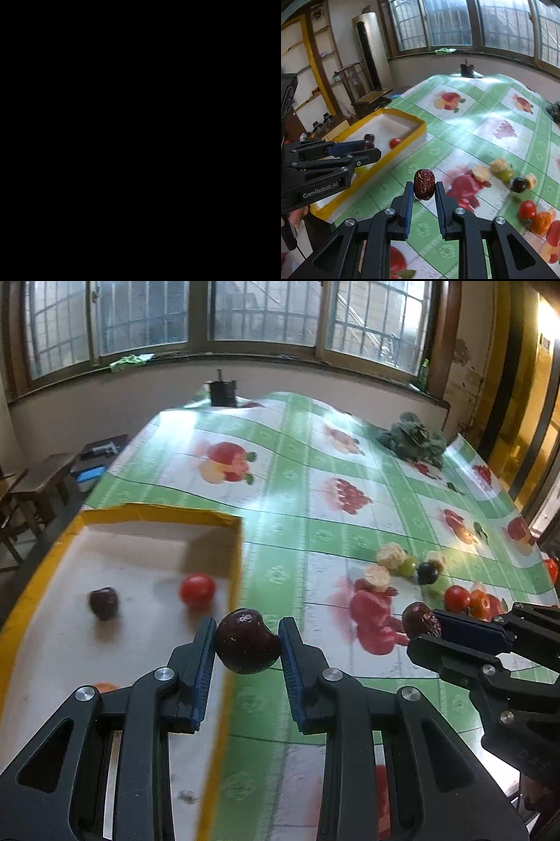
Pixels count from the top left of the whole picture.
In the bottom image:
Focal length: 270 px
Between the yellow-edged white tray near <112, 516> and the red tomato near <198, 589>, the one lying at greater depth is the yellow-edged white tray.
From the image, the width of the red tomato near <198, 589> is estimated at 2.9cm.
For the dark red plum near <246, 643>, the width is 2.5cm.
